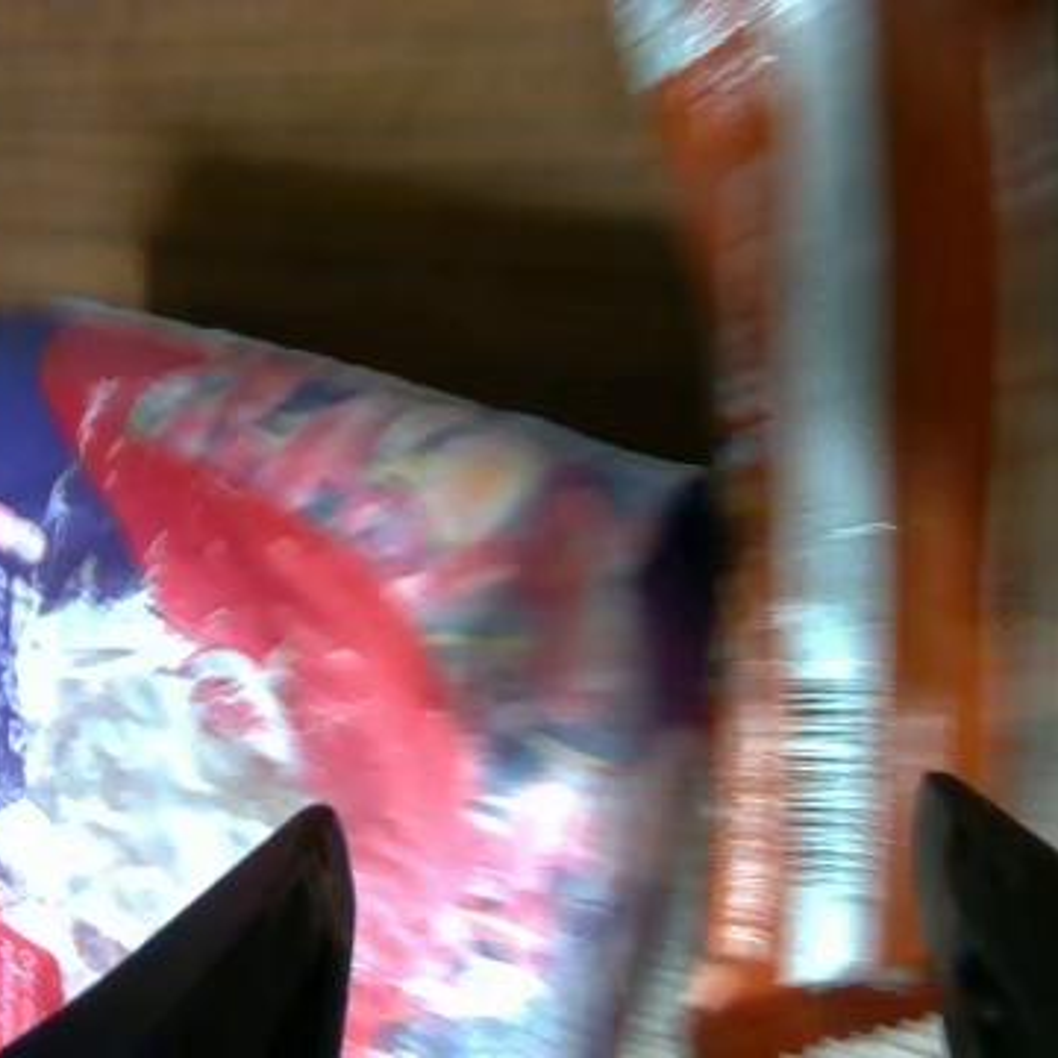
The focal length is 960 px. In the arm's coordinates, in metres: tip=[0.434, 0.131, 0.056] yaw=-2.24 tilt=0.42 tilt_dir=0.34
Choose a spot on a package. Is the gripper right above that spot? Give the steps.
Package: at (292, 586)
Where the gripper would land: (658, 796)
Gap right in the image: about -0.041 m
Gap up in the image: about 0.024 m
Image right, in the arm's axes = (cos(yaw), sin(yaw)) = (cos(-2.24), sin(-2.24)) = (-0.620, -0.784)
Image up, in the arm's axes = (-sin(yaw), cos(yaw)) = (0.784, -0.620)
Move = gap right * image right + gap up * image up = -0.041 * (-0.620, -0.784) + 0.024 * (0.784, -0.620) = (0.044, 0.017) m
New position = tip + move = (0.434, 0.131) + (0.044, 0.017) = (0.478, 0.148) m
Distance to move = sqrt(0.044^2 + 0.017^2) = 0.047 m
Lined up (within 0.02 m)? 0.047 >= 0.02, so no
